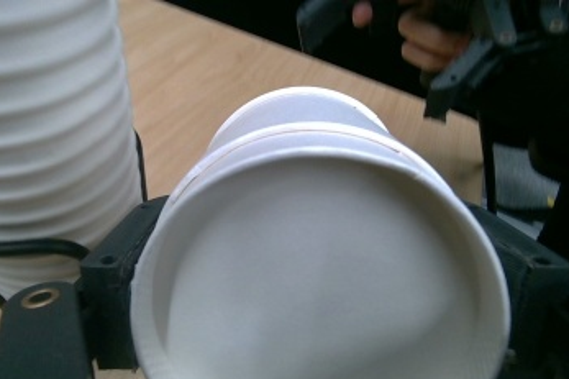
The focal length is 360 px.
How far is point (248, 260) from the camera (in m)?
0.067
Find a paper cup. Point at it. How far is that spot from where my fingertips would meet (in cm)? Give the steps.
Where the fingertips would meet: at (296, 220), depth ≈ 11.4 cm
Paper cup: at (320, 279), depth ≈ 6.7 cm
Forward = object depth − fingertip depth = 6.7 − 11.4 = -4.7 cm
Right of the fingertips ≈ 0.1 cm
Down from the fingertips ≈ 0.8 cm
Straight-line distance = √(forward² + right² + down²) = √((-4.7)² + 0.1² + 0.8²) = 4.8 cm
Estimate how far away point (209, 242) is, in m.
0.067
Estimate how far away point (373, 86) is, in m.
0.512
